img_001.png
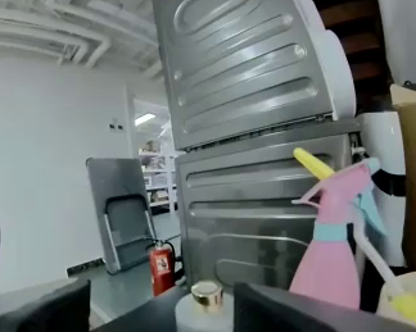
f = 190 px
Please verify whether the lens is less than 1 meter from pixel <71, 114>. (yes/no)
No.
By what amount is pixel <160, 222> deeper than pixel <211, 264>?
3.86 meters.
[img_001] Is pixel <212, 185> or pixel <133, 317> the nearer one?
Pixel <133, 317>.
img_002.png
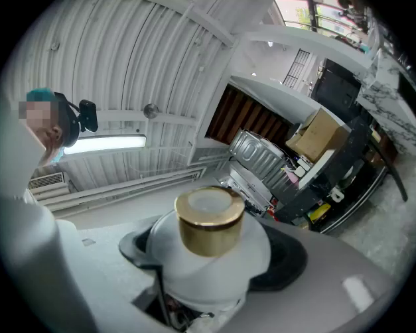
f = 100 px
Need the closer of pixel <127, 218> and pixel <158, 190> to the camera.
Pixel <127, 218>.
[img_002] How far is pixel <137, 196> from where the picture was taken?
1.96 meters.
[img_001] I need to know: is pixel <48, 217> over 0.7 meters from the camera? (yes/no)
Yes.
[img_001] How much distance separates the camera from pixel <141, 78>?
2.55 meters.
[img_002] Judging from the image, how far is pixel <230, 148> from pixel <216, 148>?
1.36 meters.
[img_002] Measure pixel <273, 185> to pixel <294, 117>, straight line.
1.64 meters.
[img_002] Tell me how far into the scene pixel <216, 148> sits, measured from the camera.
3.18 meters.
